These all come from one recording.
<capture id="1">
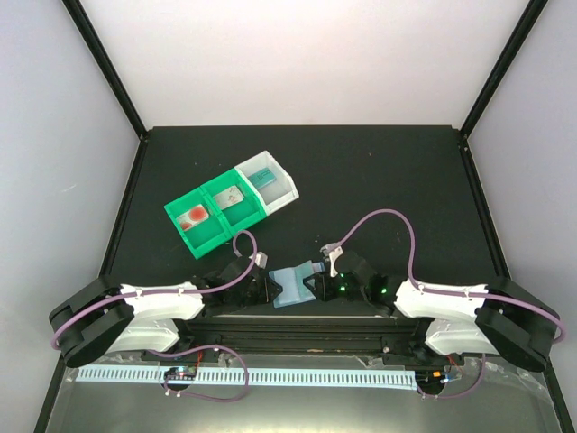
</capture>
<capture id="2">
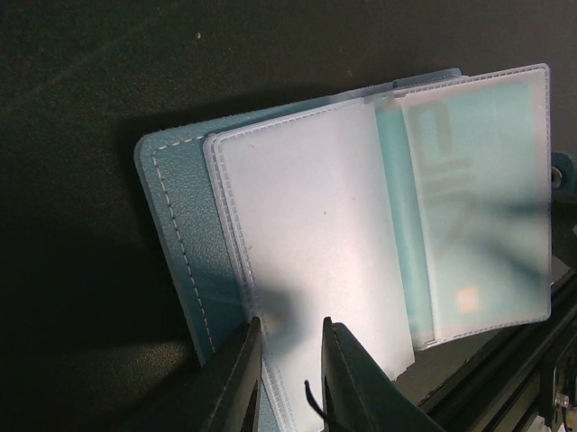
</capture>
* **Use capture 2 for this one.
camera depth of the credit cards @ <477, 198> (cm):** 13
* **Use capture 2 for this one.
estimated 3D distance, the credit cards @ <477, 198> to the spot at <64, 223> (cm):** 13
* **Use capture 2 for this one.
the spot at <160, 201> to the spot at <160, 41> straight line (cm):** 4
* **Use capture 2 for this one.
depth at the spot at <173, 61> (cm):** 8
